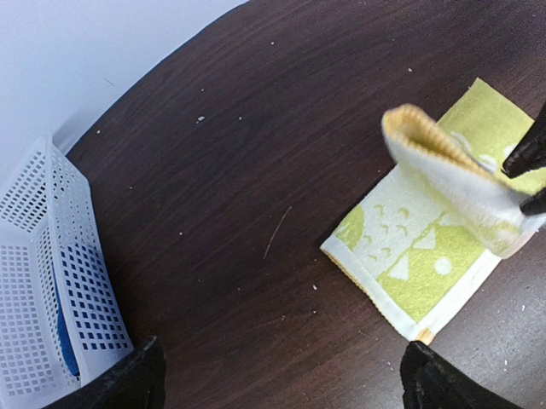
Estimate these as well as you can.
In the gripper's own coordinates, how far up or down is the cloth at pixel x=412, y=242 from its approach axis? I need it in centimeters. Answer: down by 2.8 cm
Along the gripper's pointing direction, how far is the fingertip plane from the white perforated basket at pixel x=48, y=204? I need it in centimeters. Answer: 15.1 cm
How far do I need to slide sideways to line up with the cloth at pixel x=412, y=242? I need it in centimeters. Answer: right by 10.9 cm
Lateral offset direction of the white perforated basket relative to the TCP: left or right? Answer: left
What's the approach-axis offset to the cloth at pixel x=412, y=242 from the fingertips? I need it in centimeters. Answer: 13.2 cm
